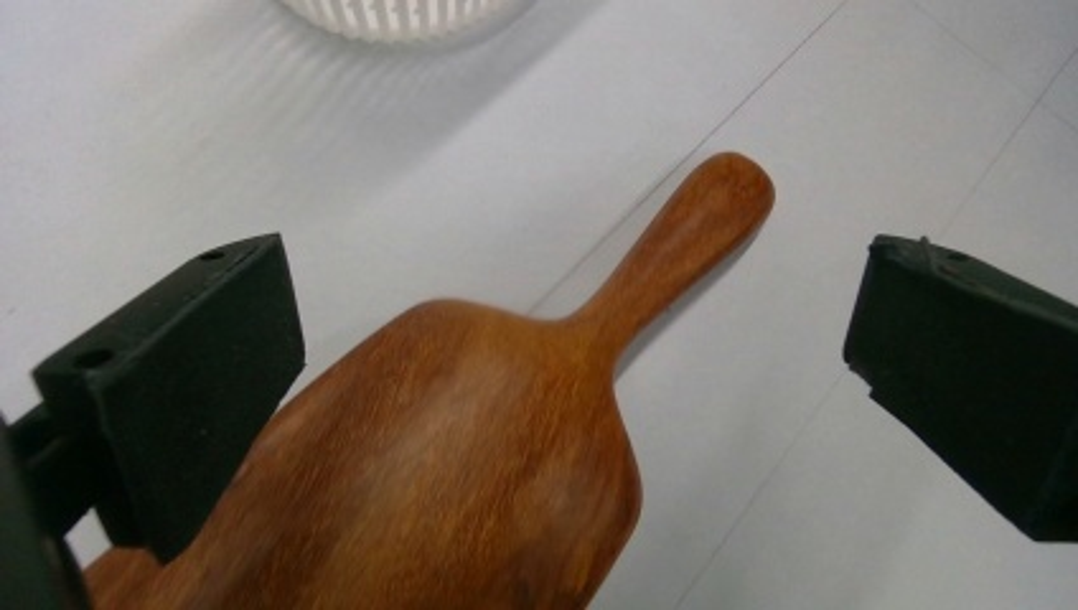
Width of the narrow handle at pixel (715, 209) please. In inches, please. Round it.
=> The span of the narrow handle at pixel (715, 209) from edge to edge is 1 in.
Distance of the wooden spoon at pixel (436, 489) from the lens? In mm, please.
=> The distance from the camera to the wooden spoon at pixel (436, 489) is 120 mm.
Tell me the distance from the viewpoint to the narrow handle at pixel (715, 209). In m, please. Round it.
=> The narrow handle at pixel (715, 209) is at a depth of 0.18 m.
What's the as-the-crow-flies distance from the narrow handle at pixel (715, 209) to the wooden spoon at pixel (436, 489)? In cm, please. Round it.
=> The distance from the narrow handle at pixel (715, 209) to the wooden spoon at pixel (436, 489) is 12 cm.
